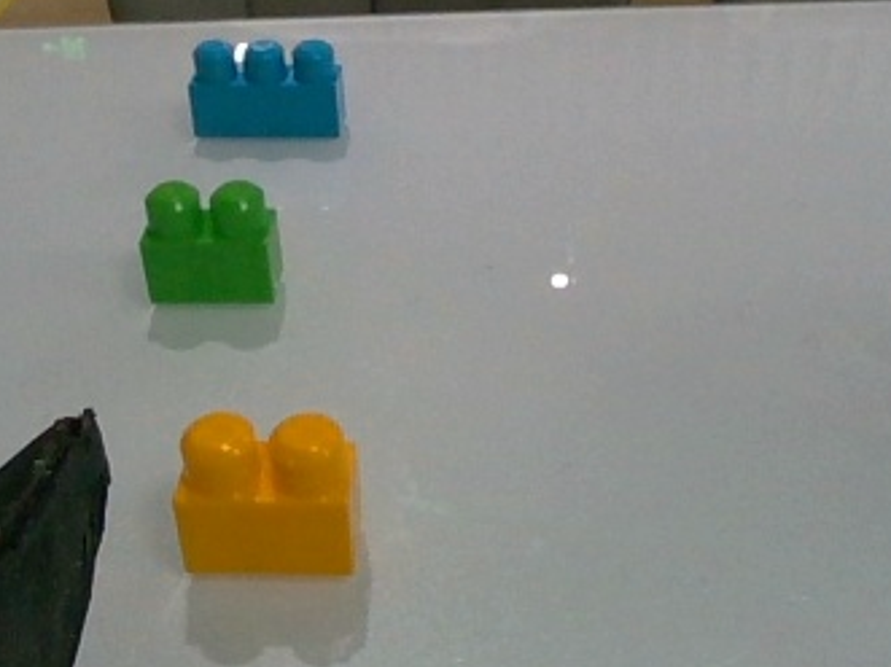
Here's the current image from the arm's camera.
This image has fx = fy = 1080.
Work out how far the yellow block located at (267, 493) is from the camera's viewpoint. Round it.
Around 39 centimetres.

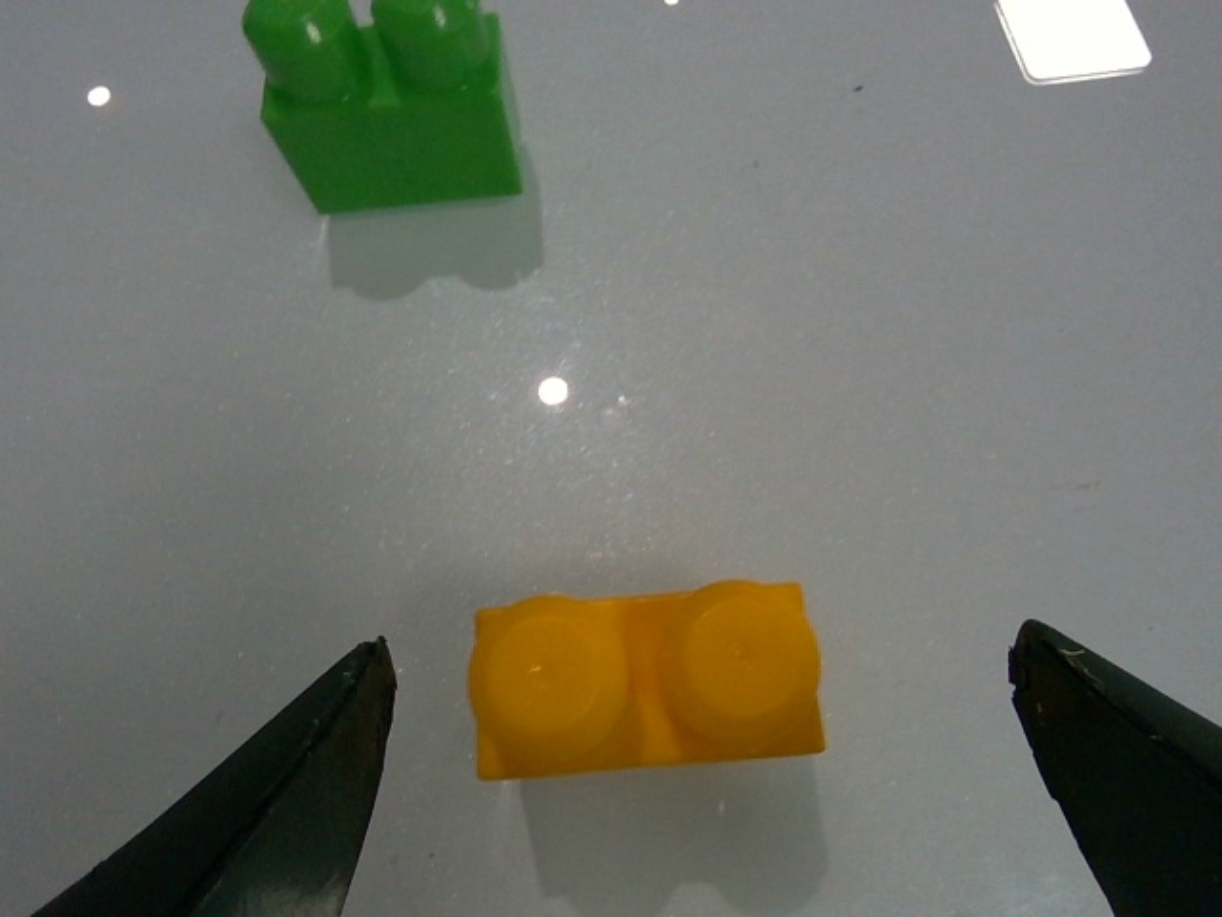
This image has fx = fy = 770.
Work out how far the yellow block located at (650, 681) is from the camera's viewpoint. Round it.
Around 14 centimetres.

